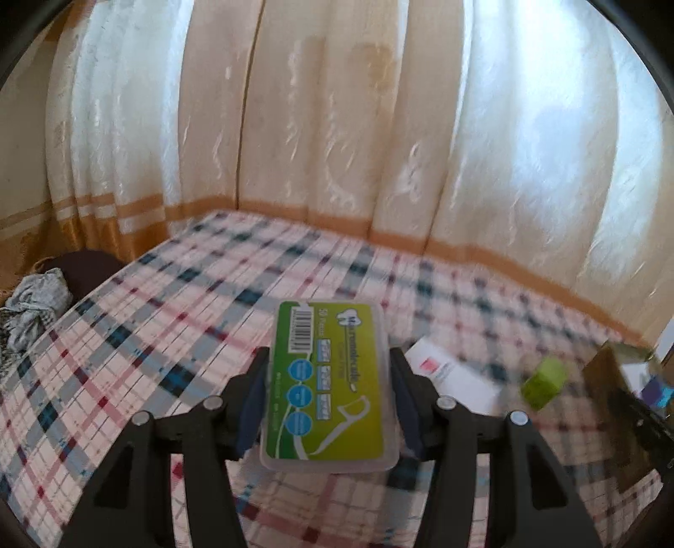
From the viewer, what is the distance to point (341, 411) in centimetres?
8.8

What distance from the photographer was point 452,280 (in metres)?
0.32

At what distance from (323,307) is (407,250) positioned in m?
0.27

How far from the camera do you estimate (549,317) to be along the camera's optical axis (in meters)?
0.28

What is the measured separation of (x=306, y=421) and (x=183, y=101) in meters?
0.45

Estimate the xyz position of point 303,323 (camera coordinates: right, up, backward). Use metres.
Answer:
(-0.012, -0.015, -0.111)

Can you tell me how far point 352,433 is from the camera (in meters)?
0.08

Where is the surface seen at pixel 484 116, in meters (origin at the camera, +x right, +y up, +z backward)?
(0.184, 0.204, -0.214)

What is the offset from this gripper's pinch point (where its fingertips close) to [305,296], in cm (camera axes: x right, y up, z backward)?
(-2.4, 2.7, -12.4)

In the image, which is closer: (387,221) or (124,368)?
(124,368)

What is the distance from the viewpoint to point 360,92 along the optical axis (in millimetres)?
259

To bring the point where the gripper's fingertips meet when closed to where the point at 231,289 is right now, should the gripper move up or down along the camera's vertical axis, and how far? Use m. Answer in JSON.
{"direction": "up", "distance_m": 0.034}

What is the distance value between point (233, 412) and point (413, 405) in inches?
2.29

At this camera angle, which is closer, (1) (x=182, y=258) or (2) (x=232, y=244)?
(1) (x=182, y=258)

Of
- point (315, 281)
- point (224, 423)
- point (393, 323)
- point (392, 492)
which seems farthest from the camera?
point (315, 281)

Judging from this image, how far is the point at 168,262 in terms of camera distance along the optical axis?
27.0 centimetres

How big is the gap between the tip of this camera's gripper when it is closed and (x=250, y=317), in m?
0.11

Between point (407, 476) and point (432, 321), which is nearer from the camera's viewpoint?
point (407, 476)

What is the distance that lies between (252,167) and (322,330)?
0.34 meters

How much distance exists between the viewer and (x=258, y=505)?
0.10 metres

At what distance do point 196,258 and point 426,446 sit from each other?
0.31 m

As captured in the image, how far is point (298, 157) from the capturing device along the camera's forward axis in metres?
0.33

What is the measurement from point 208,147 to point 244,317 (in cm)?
30.3

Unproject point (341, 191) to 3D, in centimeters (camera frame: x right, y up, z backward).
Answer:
(1.7, 13.8, -35.0)

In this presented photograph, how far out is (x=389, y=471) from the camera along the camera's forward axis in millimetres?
126

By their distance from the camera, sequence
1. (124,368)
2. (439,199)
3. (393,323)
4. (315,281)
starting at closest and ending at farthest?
1. (124,368)
2. (393,323)
3. (315,281)
4. (439,199)

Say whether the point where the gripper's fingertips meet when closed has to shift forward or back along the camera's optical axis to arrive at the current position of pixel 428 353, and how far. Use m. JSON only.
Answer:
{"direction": "forward", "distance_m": 0.044}
